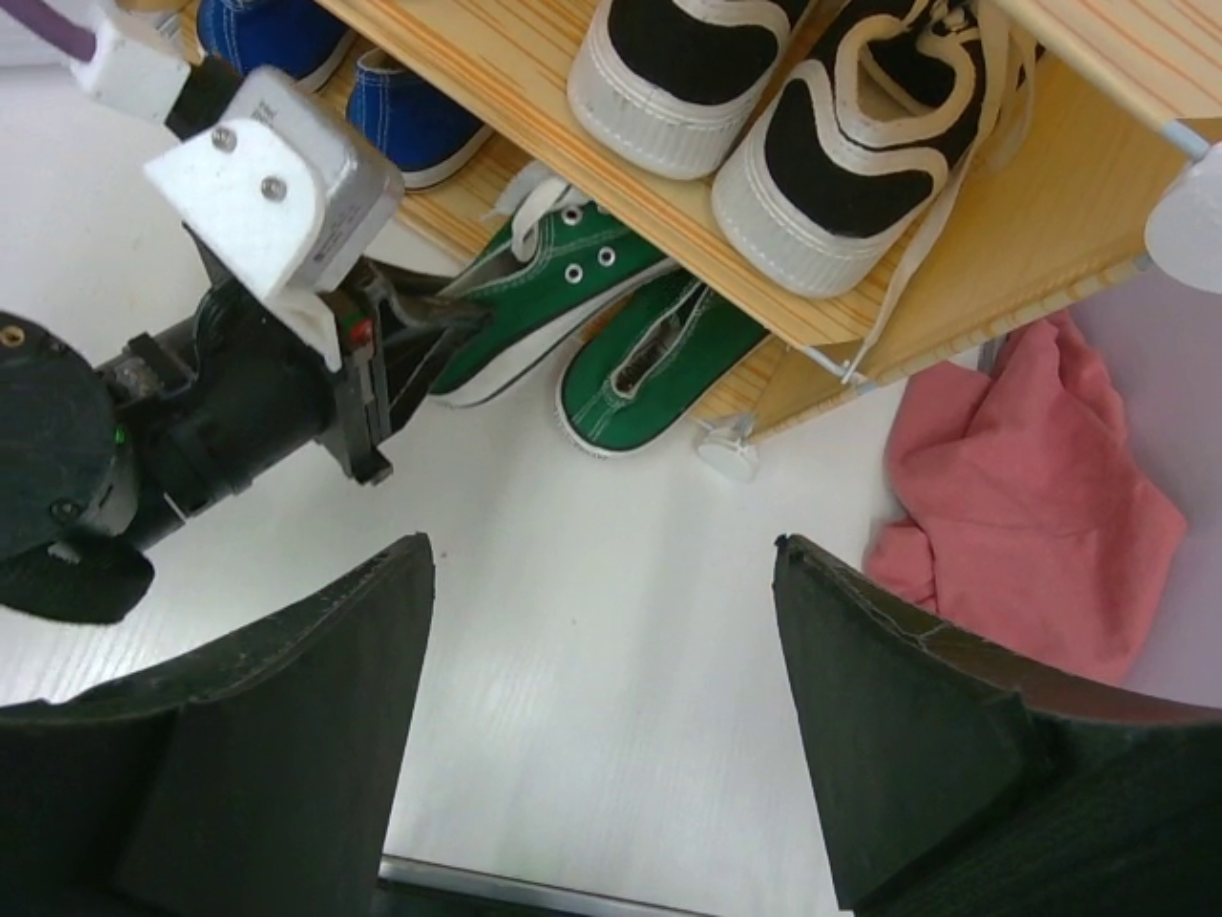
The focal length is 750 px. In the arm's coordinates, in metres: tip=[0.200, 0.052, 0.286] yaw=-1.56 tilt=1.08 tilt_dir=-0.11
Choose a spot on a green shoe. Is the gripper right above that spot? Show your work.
Green shoe: at (676, 339)
Going straight down, the gripper lands at: (497, 575)
Gap right in the picture ≈ 0.085 m
Gap up in the picture ≈ 0.121 m
Picture right, in the arm's axes = (cos(yaw), sin(yaw)) = (cos(-1.56), sin(-1.56)) = (0.011, -1.000)
Picture up, in the arm's axes = (-sin(yaw), cos(yaw)) = (1.000, 0.011)
Move = gap right · picture right + gap up · picture up = 0.085 · (0.011, -1.000) + 0.121 · (1.000, 0.011) = (0.122, -0.084) m
Target = tip + move = (0.200, 0.052) + (0.122, -0.084) = (0.322, -0.032) m
Length of the move = √(0.122² + (-0.084)²) = 0.148 m
Lined up (within 0.02 m)? 0.148 ≥ 0.02, so no
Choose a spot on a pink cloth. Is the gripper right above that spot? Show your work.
Pink cloth: at (1037, 539)
Going straight down, the gripper lands at: (497, 575)
Gap right in the picture ≈ 0.321 m
Gap up in the picture ≈ 0.022 m
Picture right, in the arm's axes = (cos(yaw), sin(yaw)) = (cos(-1.56), sin(-1.56)) = (0.011, -1.000)
Picture up, in the arm's axes = (-sin(yaw), cos(yaw)) = (1.000, 0.011)
Move = gap right · picture right + gap up · picture up = 0.321 · (0.011, -1.000) + 0.022 · (1.000, 0.011) = (0.026, -0.321) m
Target = tip + move = (0.200, 0.052) + (0.026, -0.321) = (0.226, -0.269) m
Length of the move = √(0.026² + (-0.321)²) = 0.322 m
Lined up (within 0.02 m)? 0.322 ≥ 0.02, so no
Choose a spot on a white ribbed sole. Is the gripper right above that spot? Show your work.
White ribbed sole: at (676, 138)
Going straight down, the gripper lands at: (497, 575)
Gap right in the picture ≈ 0.051 m
Gap up in the picture ≈ 0.163 m
Picture right, in the arm's axes = (cos(yaw), sin(yaw)) = (cos(-1.56), sin(-1.56)) = (0.011, -1.000)
Picture up, in the arm's axes = (-sin(yaw), cos(yaw)) = (1.000, 0.011)
Move = gap right · picture right + gap up · picture up = 0.051 · (0.011, -1.000) + 0.163 · (1.000, 0.011) = (0.164, -0.049) m
Target = tip + move = (0.200, 0.052) + (0.164, -0.049) = (0.364, 0.003) m
Length of the move = √(0.164² + (-0.049)²) = 0.171 m
Lined up (within 0.02 m)? 0.171 ≥ 0.02, so no
